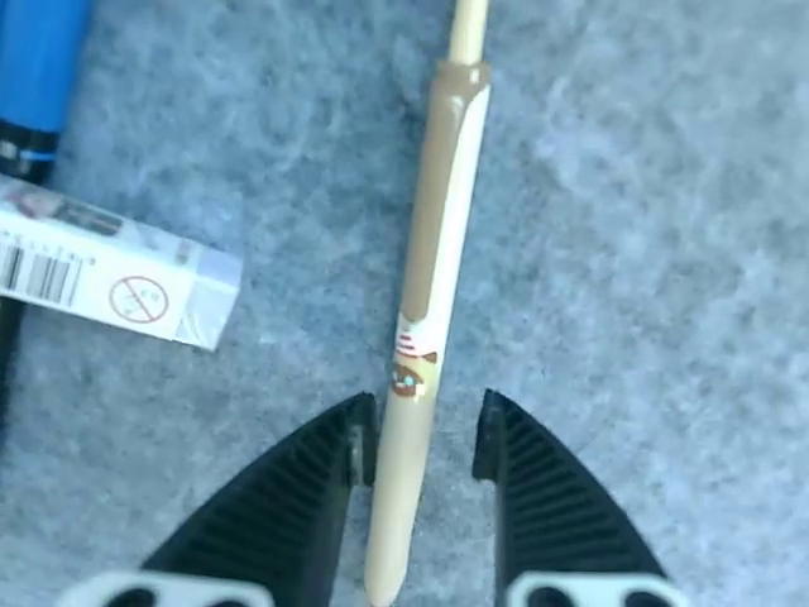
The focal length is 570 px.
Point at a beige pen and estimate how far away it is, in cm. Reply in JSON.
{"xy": [437, 228], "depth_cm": 11.0}
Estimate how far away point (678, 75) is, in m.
0.11
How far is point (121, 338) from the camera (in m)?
0.13
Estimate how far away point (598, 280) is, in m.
0.12
